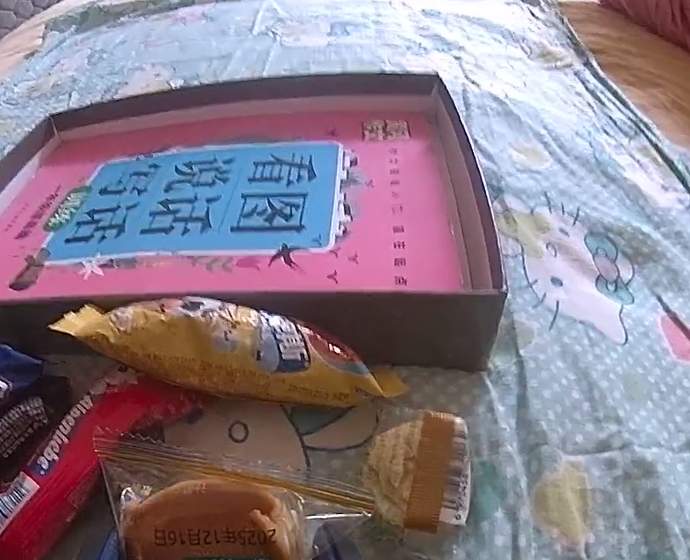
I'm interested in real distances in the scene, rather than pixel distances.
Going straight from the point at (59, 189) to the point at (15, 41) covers 61.4cm.
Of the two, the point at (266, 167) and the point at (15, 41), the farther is the point at (15, 41).
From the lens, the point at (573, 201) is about 29.0cm away.
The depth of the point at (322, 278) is 23.1cm.
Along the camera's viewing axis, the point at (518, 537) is 14.2cm out.
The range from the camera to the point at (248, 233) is 26.0cm.
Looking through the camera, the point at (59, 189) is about 31.9cm away.
